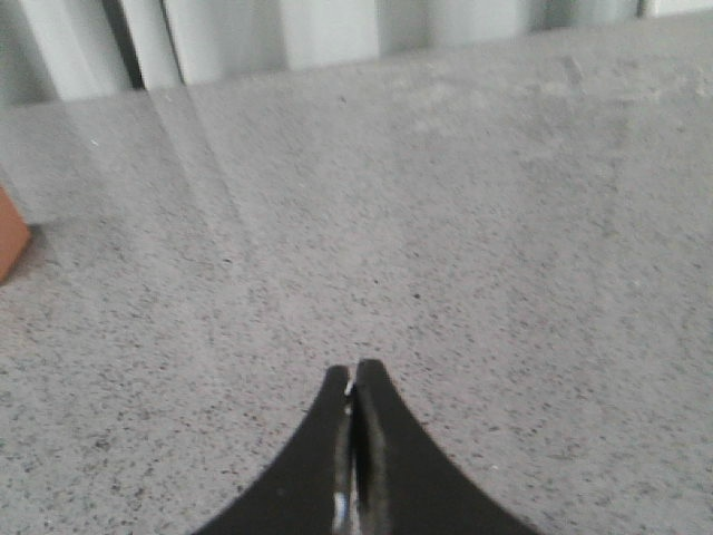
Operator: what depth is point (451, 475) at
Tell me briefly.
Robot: 7.2 cm, roughly.
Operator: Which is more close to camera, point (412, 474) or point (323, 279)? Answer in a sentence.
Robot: Point (412, 474) sits closer.
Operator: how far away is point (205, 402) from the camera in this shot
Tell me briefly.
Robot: Close to 26.0 cm.
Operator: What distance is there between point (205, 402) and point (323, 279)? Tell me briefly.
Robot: Roughly 10.0 cm.
